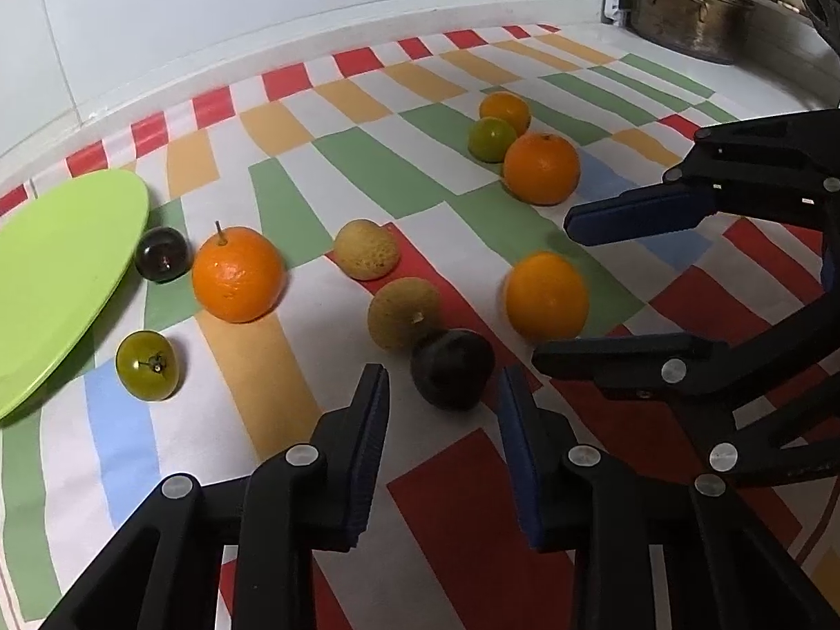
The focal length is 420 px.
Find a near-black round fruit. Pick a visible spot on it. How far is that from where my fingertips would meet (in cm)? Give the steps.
Where the fingertips would meet: pixel (441, 379), depth ≈ 13.1 cm
Near-black round fruit: pixel (452, 365), depth ≈ 12.9 cm
Forward = object depth - fingertip depth = 12.9 - 13.1 = -0.2 cm
Right of the fingertips ≈ 0.4 cm
Down from the fingertips ≈ -0.5 cm
Distance = √(forward² + right² + down²) = √((-0.2)² + 0.4² + (-0.5)²) = 0.7 cm
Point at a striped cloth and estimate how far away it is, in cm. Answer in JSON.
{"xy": [441, 602], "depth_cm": 9.4}
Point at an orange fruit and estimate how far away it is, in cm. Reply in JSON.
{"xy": [541, 172], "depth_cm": 20.3}
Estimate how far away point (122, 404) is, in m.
0.135
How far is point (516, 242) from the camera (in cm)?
19.8
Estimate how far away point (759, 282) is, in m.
0.175
